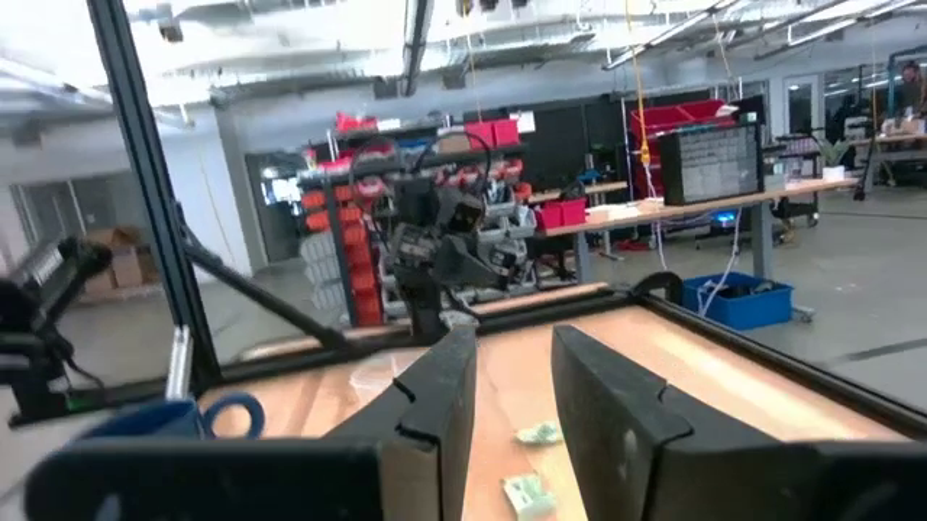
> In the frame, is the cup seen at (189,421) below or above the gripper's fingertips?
Below.
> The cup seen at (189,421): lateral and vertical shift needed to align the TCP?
10.8 in left, then 9.5 in down.
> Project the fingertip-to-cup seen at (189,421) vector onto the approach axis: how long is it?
10.4 in.
